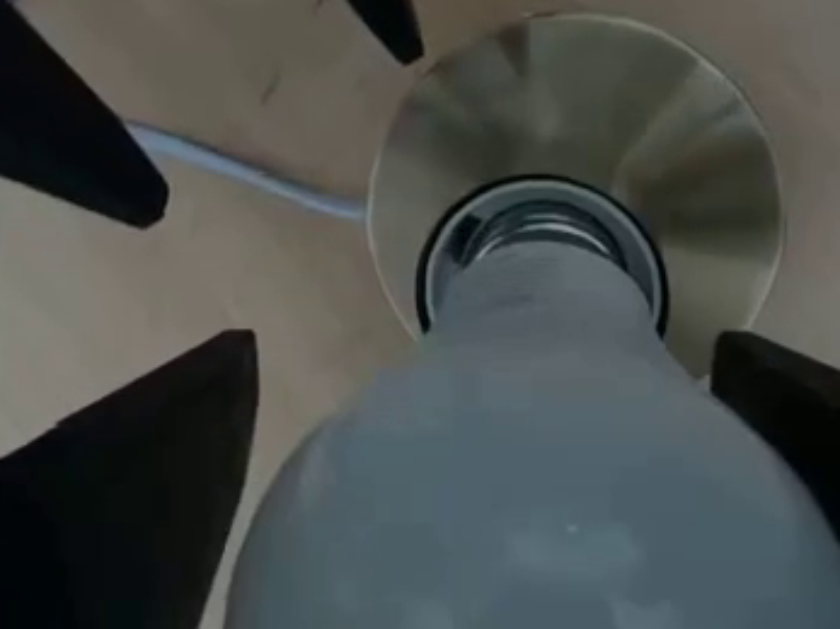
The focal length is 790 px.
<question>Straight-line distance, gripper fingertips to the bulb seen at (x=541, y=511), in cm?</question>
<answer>Around 5.2 centimetres to the bulb seen at (x=541, y=511).</answer>
